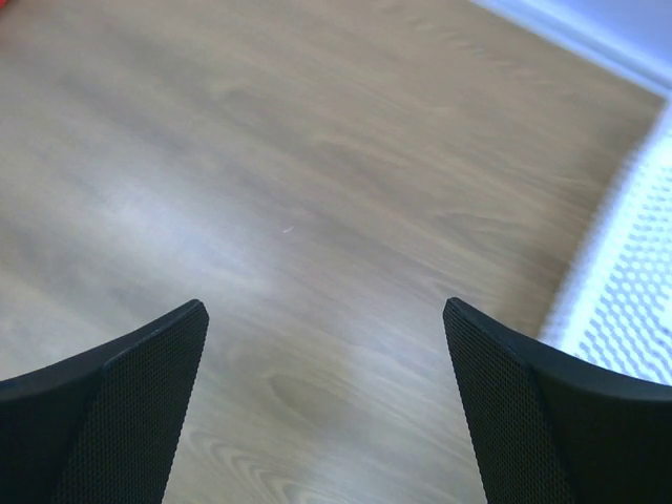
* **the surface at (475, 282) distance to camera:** 0.378 m
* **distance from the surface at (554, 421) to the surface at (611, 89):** 0.482 m
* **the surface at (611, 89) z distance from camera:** 0.432 m
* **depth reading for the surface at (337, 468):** 0.338 m
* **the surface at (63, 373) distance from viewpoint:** 0.085 m
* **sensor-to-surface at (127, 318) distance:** 0.353 m
